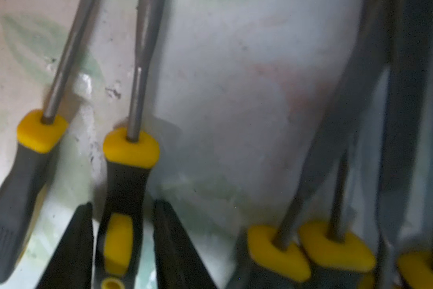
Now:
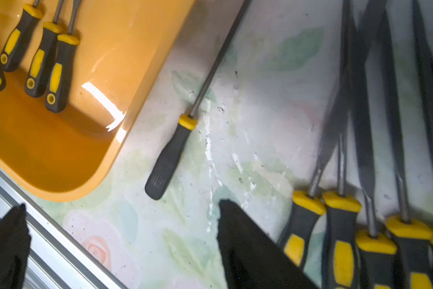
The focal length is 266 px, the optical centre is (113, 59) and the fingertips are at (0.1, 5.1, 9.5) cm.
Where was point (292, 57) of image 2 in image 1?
out of view
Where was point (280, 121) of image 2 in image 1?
[230, 108]
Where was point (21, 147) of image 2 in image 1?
out of view
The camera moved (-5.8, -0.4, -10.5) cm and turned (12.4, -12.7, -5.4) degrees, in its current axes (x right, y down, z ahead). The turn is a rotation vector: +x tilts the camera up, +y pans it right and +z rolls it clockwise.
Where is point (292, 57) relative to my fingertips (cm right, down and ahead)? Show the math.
In image 1: out of view, so can't triangulate
Estimated depth: about 16.6 cm
Right of the camera = (x - centre x) * depth / focal length = (292 - 113) * 16.6 / 266 = 11.2 cm
Down from the camera = (y - centre y) * depth / focal length = (57 - 59) * 16.6 / 266 = -0.1 cm
Offset = (right, down, depth) - fingertips = (11.2, -0.1, 16.6) - (0.1, 5.1, 9.5) = (11.1, -5.2, 7.1) cm
Between the fingers? no
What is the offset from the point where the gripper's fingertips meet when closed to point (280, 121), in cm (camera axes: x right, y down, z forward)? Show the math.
In image 1: (230, 108)
Lens distortion: small
With the camera's turn undone = (230, 108) rotated by (-12.4, 12.7, 5.4) degrees = (313, 200)
Disparity in y = 200 - 121 = 79 px
Pixels from centre = 200 - 59 = 141 px
Depth = (focal length * move down - pixels from centre * move ahead) / disparity = (266 * (-0.4) - 141 * (-10.5)) / 79 = (-106.4 - (-1480.5)) / 79 = 1374.1 / 79 = 17.4 cm
Right of the camera: about 11.0 cm
Down from the camera: about 3.8 cm
Offset = (right, down, depth) - fingertips = (11.0, 3.8, 17.4) - (0.1, 5.1, 9.5) = (10.9, -1.3, 7.9) cm
Between the fingers? no
